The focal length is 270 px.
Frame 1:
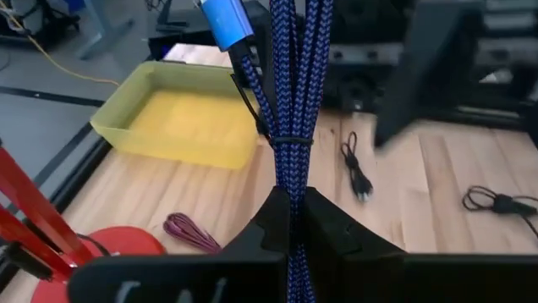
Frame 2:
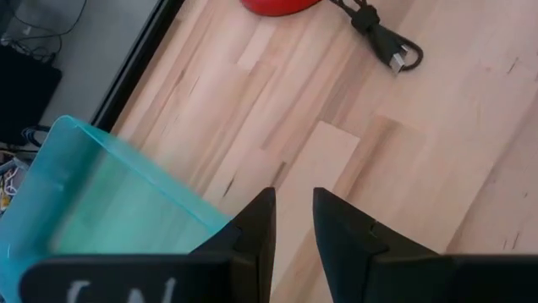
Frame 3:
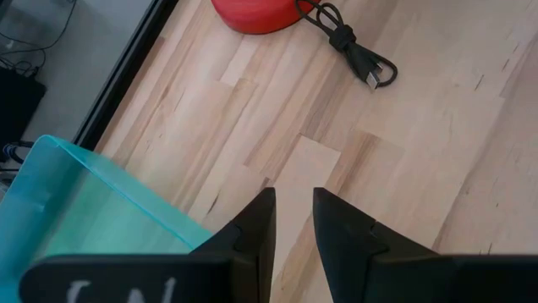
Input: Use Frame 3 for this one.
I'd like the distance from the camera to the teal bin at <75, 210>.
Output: That's 348 millimetres.
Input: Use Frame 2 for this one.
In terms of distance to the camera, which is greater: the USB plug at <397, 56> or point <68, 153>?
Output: I think point <68, 153>.
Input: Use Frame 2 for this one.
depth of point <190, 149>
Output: 308 millimetres from the camera.
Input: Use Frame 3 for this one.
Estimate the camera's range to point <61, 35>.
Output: About 2086 millimetres.
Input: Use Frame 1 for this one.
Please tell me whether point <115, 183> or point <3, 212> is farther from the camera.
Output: The more distant is point <115, 183>.
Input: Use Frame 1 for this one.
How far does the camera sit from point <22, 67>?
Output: 2223 millimetres, roughly.
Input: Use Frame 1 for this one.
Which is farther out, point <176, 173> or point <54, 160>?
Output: My answer is point <54, 160>.
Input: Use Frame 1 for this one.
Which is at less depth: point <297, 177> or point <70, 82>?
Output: Point <297, 177> is closer.
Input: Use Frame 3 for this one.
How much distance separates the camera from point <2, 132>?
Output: 1831 millimetres, roughly.
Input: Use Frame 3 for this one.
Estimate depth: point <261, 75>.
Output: Roughly 296 millimetres.
